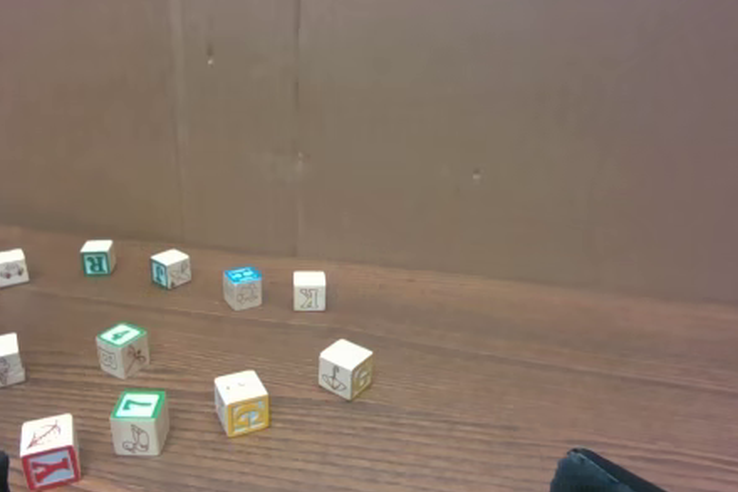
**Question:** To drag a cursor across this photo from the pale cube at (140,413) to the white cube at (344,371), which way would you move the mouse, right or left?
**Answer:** Right

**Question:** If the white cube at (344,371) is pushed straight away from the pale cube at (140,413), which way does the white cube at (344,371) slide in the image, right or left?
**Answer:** Right

